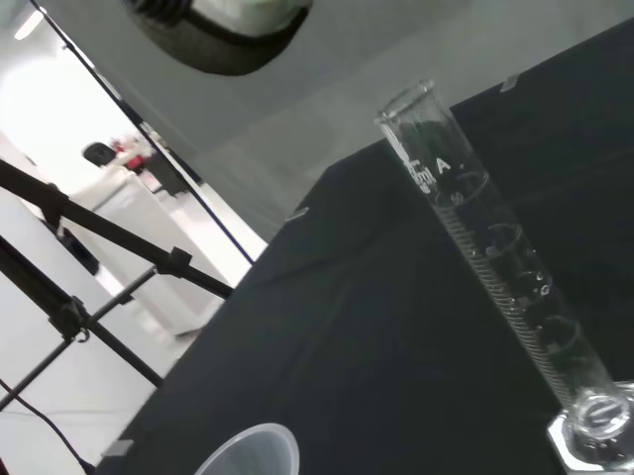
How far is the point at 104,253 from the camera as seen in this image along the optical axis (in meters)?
3.158

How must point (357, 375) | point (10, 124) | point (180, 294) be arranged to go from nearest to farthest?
point (357, 375) < point (180, 294) < point (10, 124)

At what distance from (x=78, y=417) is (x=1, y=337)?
371 millimetres

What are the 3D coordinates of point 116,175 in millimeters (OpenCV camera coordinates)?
(-910, -283, 2724)

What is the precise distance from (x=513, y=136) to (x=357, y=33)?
28.06 inches

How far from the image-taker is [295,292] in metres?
0.691

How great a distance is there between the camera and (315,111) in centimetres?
163.8

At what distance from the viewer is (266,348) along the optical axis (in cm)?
61.9

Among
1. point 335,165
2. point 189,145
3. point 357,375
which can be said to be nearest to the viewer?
point 357,375

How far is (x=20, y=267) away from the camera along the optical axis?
86.6cm

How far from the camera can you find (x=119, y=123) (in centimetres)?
728.4

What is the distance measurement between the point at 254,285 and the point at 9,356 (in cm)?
155.4

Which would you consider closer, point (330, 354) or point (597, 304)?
point (597, 304)

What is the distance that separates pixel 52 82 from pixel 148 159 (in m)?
1.961

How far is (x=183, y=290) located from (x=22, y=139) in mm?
4916

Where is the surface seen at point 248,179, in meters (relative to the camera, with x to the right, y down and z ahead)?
(-0.259, -0.214, 2.183)

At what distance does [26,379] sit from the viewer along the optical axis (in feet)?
2.672

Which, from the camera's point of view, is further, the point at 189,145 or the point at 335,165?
the point at 189,145

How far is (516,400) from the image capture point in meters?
0.362

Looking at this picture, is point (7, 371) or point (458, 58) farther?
point (7, 371)

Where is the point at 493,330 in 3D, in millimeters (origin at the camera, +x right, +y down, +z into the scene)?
(122, 64, 425)

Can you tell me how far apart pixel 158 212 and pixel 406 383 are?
101.29 inches

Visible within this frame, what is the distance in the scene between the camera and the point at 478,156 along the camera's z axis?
687mm
